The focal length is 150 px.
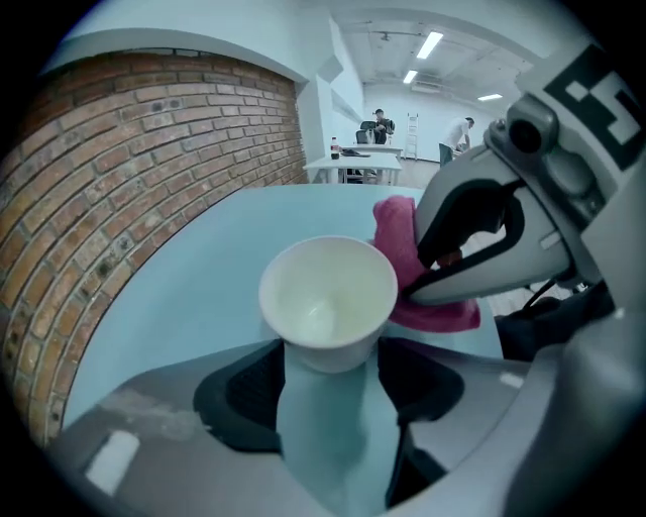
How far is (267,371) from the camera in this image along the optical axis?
0.062m

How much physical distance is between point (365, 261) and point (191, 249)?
1.362ft

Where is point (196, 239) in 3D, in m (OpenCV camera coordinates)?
(-0.348, -0.062, 0.333)

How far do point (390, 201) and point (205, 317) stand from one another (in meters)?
0.256

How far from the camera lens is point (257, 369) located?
0.180 feet

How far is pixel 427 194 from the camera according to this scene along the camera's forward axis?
0.093 metres

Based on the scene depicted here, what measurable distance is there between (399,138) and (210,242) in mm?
5045

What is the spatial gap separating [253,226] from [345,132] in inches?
117.57

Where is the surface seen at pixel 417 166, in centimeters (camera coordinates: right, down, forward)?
(252.2, -268.4, 341.9)

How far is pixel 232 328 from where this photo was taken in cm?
16.0

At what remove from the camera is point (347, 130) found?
2333mm

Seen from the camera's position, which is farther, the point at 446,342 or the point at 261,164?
the point at 261,164

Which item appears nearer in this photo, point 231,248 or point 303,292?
point 303,292

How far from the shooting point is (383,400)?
9.8 cm

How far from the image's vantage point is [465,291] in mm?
65

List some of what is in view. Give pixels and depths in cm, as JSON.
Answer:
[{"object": "white mug", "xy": [328, 299], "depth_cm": 8.5}]

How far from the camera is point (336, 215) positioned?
0.324 meters

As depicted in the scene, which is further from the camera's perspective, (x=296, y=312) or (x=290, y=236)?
(x=290, y=236)
